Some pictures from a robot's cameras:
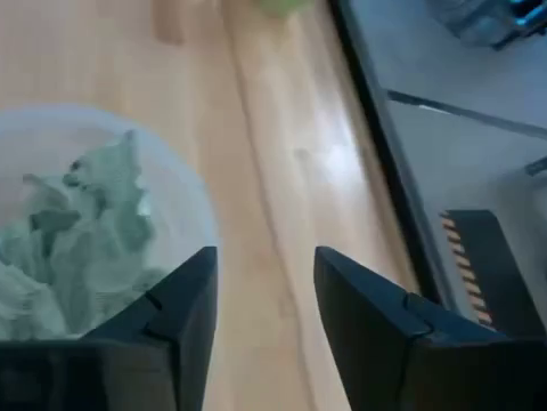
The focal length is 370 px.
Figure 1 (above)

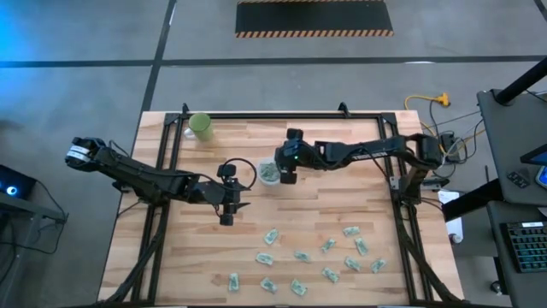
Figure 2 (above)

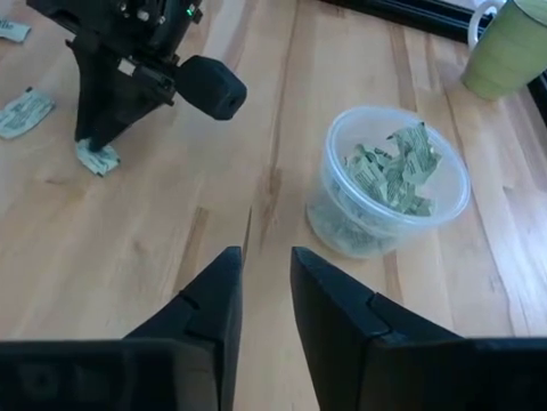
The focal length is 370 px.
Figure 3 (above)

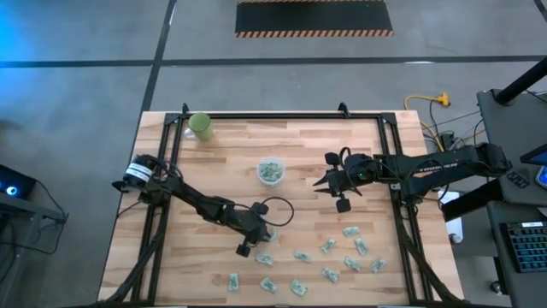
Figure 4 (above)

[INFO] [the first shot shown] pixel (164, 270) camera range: 14.7 cm
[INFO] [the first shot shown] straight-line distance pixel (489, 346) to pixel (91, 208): 12.6 cm
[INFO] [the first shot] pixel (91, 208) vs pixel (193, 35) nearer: Pixel (91, 208)
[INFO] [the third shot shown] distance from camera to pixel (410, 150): 27.6 cm
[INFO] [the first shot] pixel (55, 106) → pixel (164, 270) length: 7.5 cm
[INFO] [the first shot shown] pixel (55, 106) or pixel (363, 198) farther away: Pixel (363, 198)
